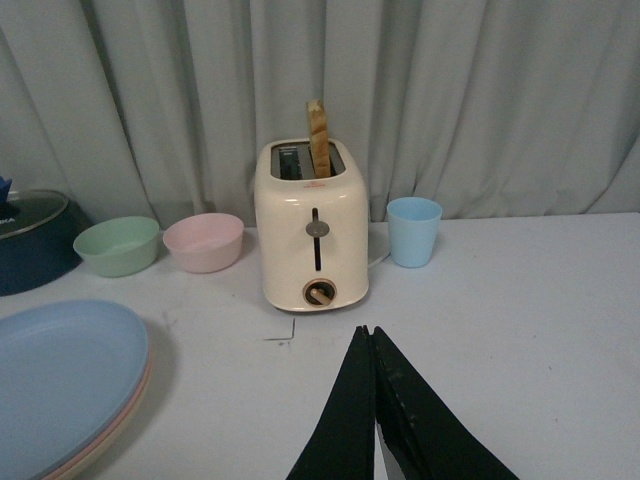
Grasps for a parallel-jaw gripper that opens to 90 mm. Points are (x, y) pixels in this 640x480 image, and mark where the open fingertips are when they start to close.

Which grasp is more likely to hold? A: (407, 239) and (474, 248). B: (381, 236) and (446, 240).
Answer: B

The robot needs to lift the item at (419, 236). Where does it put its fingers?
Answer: [[380, 232], [444, 239]]

